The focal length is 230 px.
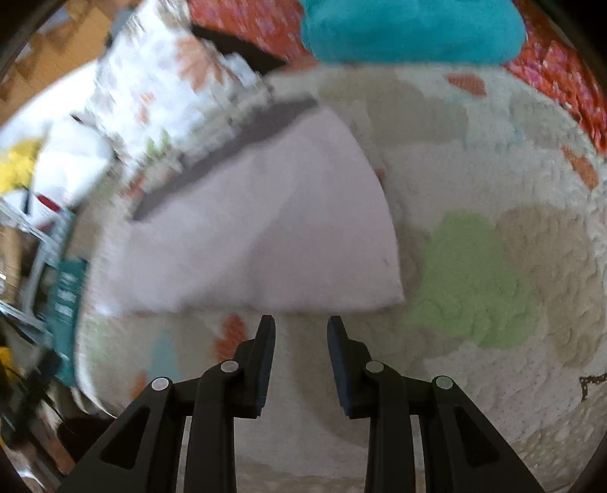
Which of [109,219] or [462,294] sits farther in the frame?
[109,219]

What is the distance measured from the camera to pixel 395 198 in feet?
0.526

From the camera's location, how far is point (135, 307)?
26.6 cm

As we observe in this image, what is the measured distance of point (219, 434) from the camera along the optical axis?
46 mm

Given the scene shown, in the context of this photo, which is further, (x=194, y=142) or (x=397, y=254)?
(x=194, y=142)

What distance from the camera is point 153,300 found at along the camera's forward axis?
9.57 inches

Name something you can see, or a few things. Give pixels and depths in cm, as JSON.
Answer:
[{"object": "quilt", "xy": [493, 265], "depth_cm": 11.0}]

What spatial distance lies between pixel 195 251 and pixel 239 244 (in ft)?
0.206

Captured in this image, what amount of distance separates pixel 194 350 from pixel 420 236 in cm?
20.7

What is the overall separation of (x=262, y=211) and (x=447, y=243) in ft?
0.506

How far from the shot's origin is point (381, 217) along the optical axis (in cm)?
15.8

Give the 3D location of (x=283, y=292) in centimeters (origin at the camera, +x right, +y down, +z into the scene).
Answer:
(-1.2, 2.4, 17.1)

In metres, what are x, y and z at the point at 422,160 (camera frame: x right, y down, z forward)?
(0.100, -0.082, 0.160)

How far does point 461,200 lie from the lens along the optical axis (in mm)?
135

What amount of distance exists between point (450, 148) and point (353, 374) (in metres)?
0.190

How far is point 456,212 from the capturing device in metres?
0.134

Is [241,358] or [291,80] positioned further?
[291,80]

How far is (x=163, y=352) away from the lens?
207 mm
